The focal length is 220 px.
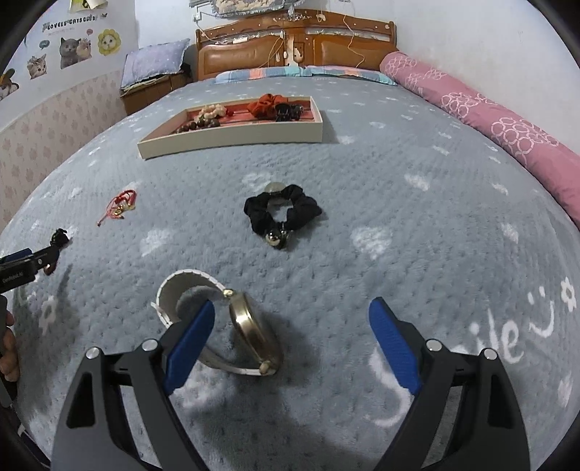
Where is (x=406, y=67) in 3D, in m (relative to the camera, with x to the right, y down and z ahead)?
(0.803, -1.188, 1.056)

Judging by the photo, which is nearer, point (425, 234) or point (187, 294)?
point (187, 294)

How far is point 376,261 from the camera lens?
0.159 m

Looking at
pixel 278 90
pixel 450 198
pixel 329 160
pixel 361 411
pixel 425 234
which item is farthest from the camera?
pixel 278 90

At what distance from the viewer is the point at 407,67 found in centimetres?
105.1

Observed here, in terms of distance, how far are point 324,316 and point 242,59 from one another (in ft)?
6.681

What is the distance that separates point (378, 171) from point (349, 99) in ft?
1.730

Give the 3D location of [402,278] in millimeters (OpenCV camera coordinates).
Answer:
(81, 30, 145)

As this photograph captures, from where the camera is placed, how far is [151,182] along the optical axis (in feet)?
0.870

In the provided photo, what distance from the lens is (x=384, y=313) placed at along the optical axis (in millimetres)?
94

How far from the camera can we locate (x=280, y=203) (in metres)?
0.219

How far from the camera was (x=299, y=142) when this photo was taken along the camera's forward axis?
326mm

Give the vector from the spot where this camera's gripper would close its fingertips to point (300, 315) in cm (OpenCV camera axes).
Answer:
(0.5, 1.1, 0.3)

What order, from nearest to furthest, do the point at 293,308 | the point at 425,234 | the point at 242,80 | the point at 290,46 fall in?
the point at 293,308, the point at 425,234, the point at 242,80, the point at 290,46

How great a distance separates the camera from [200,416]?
0.084 m

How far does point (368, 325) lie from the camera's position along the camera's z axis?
0.404 feet

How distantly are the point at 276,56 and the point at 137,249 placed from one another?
6.355ft

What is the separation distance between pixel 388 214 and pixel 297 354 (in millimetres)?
152

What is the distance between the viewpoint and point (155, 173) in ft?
0.934

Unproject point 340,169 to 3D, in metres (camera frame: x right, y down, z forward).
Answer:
(0.062, -0.085, 0.264)

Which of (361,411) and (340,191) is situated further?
(340,191)

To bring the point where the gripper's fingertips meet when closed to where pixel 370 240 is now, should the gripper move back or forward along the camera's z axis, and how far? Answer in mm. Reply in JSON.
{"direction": "forward", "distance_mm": 46}

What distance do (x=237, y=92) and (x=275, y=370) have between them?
3.239ft

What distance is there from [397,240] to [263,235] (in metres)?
0.113

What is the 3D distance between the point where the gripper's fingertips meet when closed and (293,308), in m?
0.011

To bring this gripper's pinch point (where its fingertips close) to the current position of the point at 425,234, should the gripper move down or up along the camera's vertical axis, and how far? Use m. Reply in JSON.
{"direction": "up", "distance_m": 0.039}

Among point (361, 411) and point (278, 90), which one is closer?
point (361, 411)
